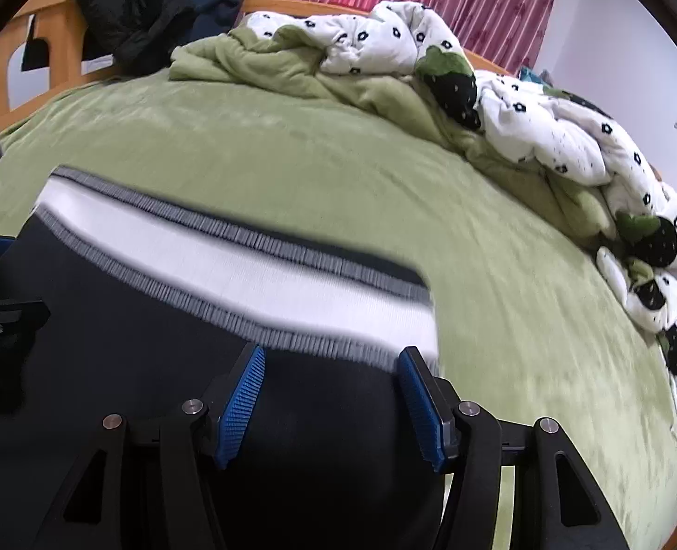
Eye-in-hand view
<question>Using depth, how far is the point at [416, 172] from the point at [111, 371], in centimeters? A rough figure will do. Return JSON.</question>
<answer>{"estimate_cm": 41}</answer>
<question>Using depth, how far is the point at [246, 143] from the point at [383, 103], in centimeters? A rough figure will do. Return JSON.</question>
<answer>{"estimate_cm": 33}</answer>
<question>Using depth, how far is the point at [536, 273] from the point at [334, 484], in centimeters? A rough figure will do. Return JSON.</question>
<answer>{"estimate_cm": 35}</answer>
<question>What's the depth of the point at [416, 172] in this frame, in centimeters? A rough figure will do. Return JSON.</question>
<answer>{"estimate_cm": 38}</answer>
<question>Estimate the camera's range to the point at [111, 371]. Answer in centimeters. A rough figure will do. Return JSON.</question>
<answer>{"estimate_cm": 10}</answer>
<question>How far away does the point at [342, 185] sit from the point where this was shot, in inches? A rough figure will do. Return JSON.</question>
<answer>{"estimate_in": 12}</answer>
